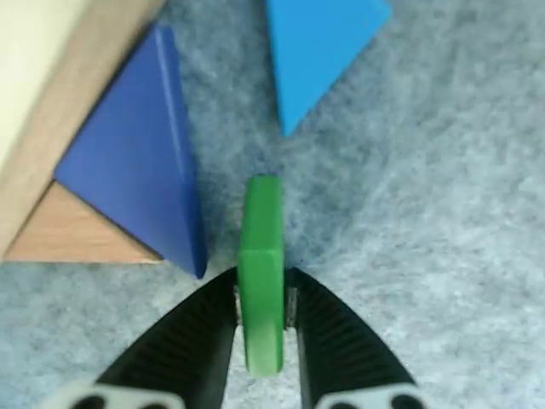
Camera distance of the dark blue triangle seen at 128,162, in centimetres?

9.5

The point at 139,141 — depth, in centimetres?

9.2

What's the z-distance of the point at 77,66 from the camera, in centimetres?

8.5

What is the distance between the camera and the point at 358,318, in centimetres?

9.8

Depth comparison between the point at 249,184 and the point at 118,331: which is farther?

point at 118,331

